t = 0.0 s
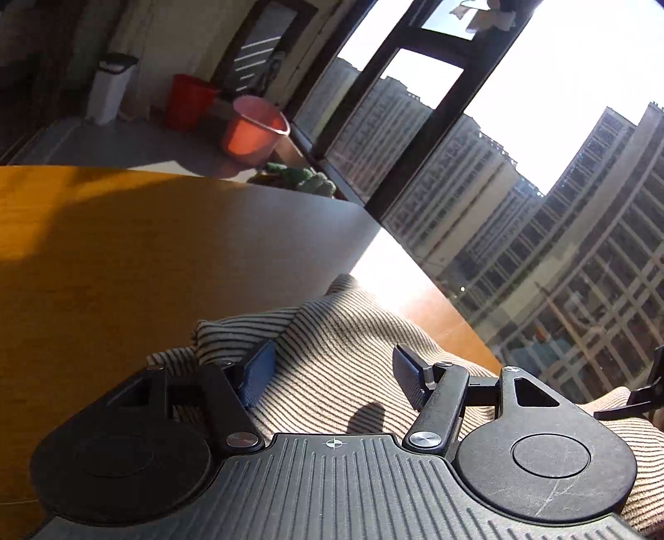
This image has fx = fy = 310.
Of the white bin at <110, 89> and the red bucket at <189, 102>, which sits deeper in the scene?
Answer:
the red bucket
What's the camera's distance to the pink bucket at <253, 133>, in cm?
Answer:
158 cm
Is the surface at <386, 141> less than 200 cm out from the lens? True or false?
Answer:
true
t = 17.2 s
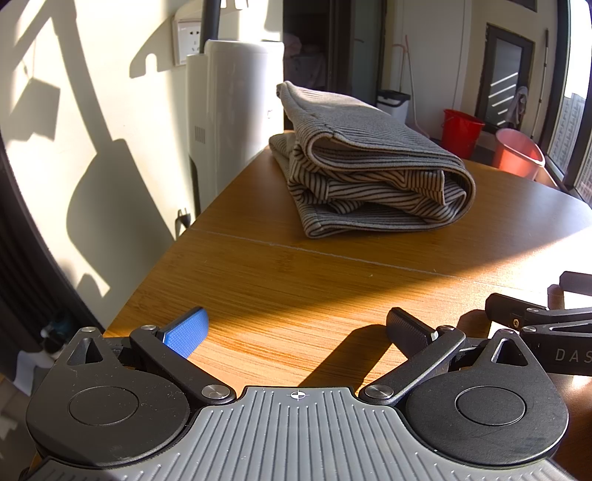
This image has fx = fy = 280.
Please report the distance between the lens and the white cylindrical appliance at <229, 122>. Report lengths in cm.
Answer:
28 cm
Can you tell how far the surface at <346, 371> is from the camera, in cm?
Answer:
12 cm
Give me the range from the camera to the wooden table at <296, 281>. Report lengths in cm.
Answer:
15 cm
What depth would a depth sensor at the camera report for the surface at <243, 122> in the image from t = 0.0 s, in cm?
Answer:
154 cm
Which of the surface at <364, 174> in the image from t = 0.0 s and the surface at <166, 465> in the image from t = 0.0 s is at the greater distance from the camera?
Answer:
the surface at <364, 174> in the image from t = 0.0 s
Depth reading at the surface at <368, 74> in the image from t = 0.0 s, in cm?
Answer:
149 cm
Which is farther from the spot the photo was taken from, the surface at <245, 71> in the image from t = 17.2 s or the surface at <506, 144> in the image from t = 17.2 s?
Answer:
the surface at <506, 144> in the image from t = 17.2 s
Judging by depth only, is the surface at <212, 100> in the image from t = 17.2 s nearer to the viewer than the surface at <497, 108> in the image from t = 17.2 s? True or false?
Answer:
true
